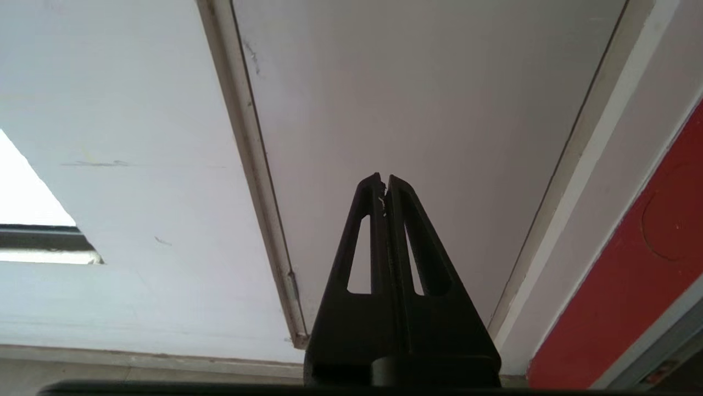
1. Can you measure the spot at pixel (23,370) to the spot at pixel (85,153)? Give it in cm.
106.9 centimetres.
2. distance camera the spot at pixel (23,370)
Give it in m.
1.193 metres.
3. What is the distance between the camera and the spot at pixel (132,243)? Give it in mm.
778 millimetres.
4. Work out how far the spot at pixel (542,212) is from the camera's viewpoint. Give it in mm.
672 millimetres.
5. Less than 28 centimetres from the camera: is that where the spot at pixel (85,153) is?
No.
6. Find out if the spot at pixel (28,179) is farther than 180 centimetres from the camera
No.
